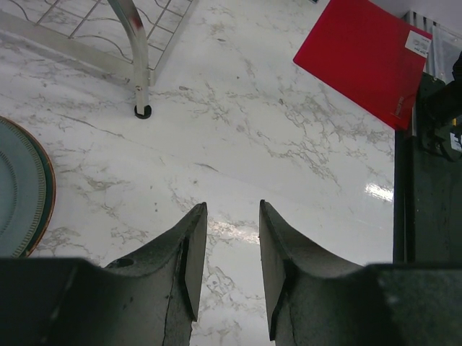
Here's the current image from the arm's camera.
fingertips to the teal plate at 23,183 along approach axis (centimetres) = 10.2
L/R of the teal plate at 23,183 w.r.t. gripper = left
